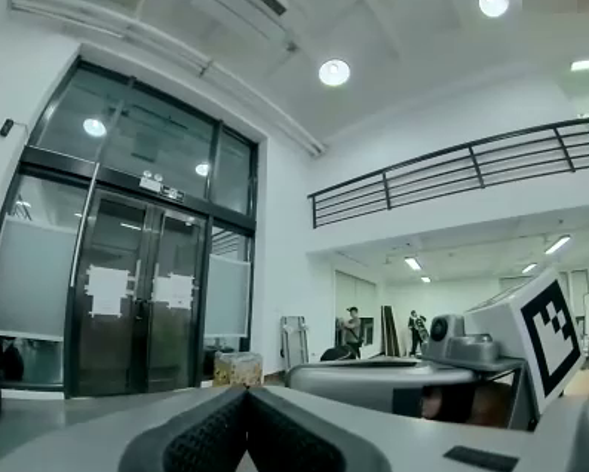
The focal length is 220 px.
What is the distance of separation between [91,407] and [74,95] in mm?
3965

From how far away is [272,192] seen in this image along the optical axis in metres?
4.155

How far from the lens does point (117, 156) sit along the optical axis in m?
2.407

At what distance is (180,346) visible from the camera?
2461 mm

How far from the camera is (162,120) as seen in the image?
10.149 ft

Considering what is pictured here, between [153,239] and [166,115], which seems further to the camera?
[166,115]

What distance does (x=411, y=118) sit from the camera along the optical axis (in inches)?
161.63

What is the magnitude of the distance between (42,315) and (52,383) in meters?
0.784

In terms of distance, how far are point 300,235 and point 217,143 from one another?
7.626ft

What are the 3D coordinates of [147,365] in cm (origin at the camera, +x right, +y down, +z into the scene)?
(-175.6, 157.0, 205.0)

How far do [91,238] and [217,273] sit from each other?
1828mm

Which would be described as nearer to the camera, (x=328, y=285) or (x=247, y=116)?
(x=247, y=116)

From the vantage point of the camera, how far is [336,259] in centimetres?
554.8

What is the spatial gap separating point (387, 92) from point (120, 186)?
16.605 ft

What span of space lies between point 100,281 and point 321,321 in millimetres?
4154

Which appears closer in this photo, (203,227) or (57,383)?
(57,383)

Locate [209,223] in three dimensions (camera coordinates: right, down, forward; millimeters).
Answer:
(-1253, -216, 3223)

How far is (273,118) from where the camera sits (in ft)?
14.318

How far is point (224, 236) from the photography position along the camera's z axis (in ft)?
11.875

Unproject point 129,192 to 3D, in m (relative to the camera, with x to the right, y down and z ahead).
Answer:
(-2.017, -0.633, 2.358)

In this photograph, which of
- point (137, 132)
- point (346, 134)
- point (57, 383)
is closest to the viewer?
point (57, 383)

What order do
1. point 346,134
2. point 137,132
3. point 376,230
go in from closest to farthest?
1. point 137,132
2. point 376,230
3. point 346,134

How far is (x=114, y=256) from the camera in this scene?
2085 millimetres
